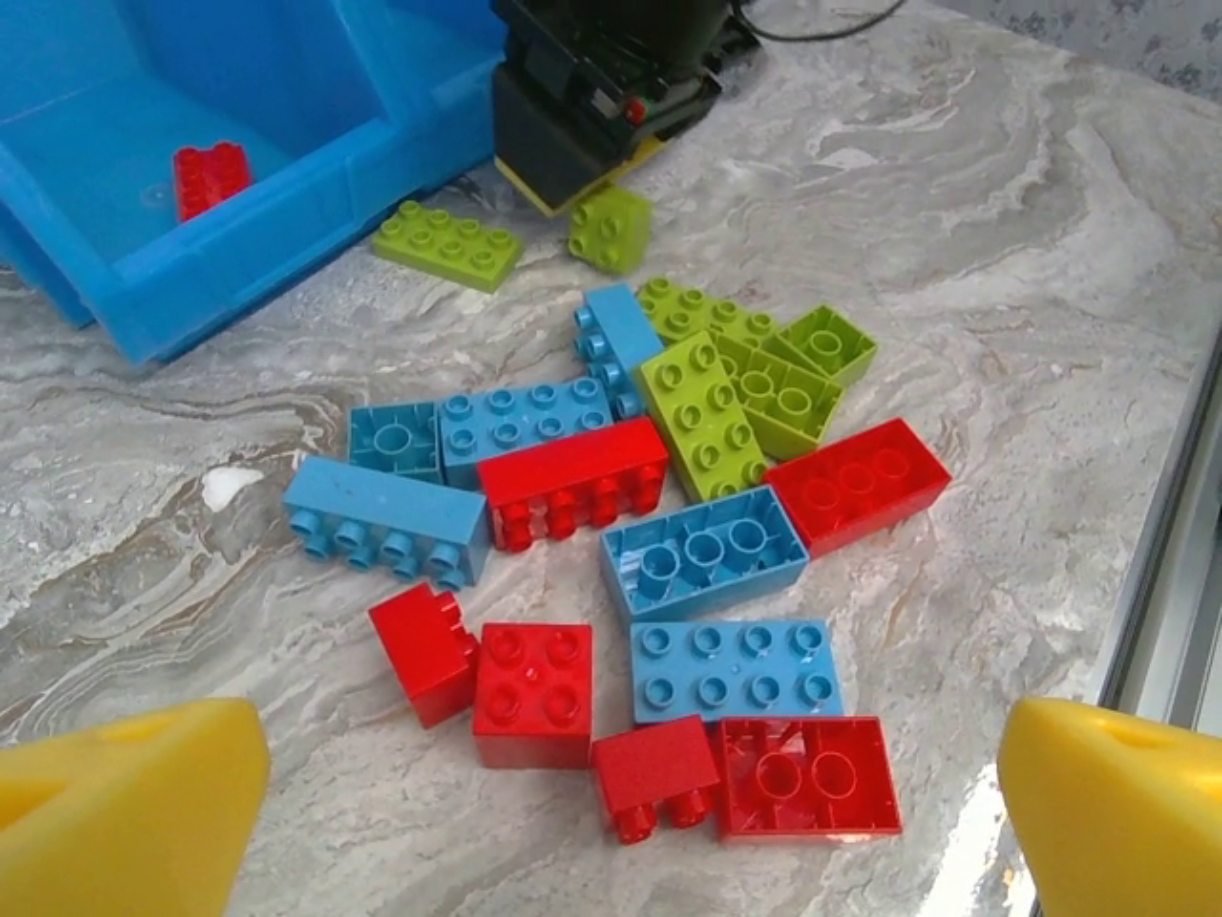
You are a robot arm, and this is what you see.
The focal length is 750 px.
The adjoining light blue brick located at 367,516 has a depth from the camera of 0.24 metres.
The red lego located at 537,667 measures 0.03 metres across.
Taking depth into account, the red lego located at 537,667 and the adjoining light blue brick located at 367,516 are 0.08 metres apart.
